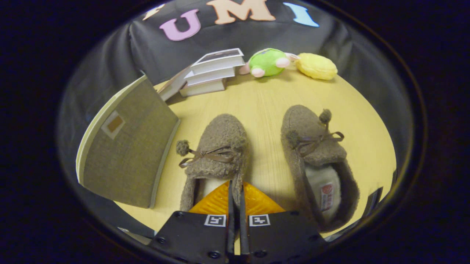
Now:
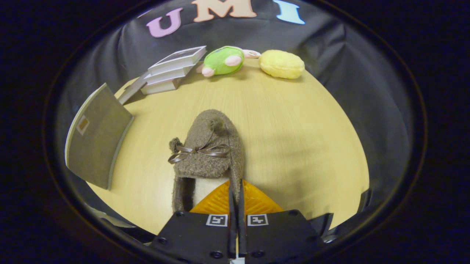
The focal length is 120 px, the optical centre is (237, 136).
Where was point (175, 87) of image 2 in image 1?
[224, 87]
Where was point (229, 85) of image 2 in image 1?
[278, 86]
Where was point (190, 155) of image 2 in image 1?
moved
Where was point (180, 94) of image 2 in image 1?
[230, 95]
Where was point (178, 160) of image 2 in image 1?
moved
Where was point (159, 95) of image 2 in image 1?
[205, 96]
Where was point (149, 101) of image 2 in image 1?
[194, 102]
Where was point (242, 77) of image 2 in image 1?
[287, 78]
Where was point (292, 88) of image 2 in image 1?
[333, 89]
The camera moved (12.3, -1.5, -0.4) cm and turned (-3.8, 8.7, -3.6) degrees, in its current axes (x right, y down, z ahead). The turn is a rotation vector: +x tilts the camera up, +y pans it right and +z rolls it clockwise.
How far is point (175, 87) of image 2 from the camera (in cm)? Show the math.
Match in image 1: (224, 87)
Lens distortion: too large to triangulate
Estimated depth: about 33.6 cm
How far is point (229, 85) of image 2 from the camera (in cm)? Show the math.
Match in image 1: (278, 86)
Lens distortion: too large to triangulate
Estimated depth: about 33.5 cm
